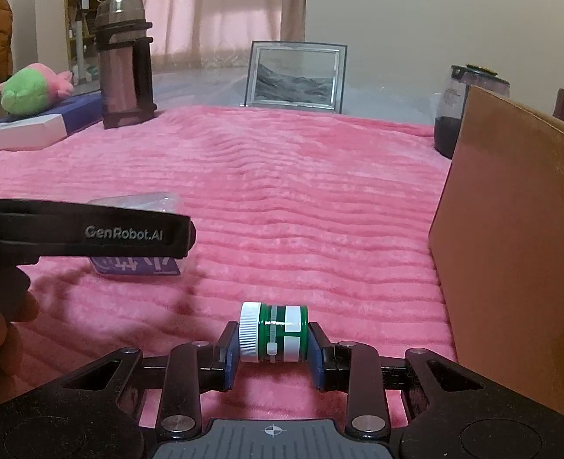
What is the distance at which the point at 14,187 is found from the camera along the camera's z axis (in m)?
0.364

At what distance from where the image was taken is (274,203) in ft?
0.964

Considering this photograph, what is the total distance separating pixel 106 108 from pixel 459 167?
66.5 cm

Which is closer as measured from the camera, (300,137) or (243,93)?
(300,137)

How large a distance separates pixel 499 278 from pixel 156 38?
234.3 cm

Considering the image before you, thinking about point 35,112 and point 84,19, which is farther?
point 84,19

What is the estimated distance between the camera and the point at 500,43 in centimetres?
91.1

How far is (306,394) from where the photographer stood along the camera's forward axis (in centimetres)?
14.6

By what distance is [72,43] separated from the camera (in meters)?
1.441

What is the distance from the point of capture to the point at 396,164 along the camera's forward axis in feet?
1.312

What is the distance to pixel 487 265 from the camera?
0.457 ft

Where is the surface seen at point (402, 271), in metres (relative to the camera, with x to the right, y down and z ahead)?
(0.088, 0.029, 0.224)

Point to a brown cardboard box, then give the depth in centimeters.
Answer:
[534,256], 9.9 centimeters

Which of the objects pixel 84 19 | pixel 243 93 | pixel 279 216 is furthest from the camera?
pixel 84 19

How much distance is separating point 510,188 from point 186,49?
7.203ft

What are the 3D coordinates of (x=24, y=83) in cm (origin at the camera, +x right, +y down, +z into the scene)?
(-59.2, -35.5, 52.0)

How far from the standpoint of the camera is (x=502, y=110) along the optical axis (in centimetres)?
13.3

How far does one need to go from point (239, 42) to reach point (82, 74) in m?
0.968

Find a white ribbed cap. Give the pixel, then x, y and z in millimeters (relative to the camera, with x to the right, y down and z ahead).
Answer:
(249,332), at (-13, 43, 132)
